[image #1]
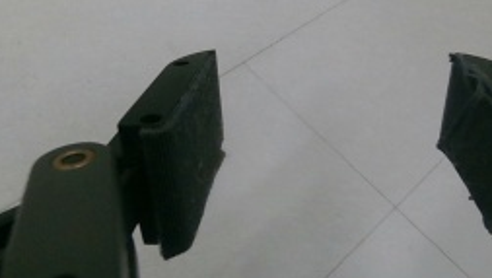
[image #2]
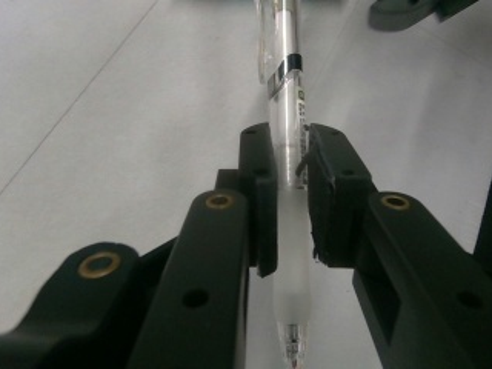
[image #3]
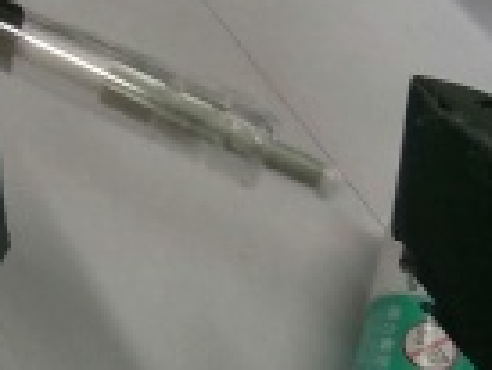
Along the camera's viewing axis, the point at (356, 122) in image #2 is 16.8 cm out.
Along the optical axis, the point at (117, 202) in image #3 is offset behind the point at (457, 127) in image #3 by 8.8 cm.
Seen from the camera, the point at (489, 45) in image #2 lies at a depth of 19.6 cm.
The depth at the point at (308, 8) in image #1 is 20.9 cm.
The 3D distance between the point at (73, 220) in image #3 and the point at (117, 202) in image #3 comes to 1.1 cm.
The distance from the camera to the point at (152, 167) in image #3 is 18.6 cm.
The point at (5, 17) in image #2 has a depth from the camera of 15.8 cm.
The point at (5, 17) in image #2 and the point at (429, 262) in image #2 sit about 19.7 cm from each other.
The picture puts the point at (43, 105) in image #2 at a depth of 14.9 cm.
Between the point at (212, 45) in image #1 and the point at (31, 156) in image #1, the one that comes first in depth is the point at (31, 156) in image #1.
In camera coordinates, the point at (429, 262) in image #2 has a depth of 5.7 cm.
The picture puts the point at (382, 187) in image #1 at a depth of 16.1 cm.
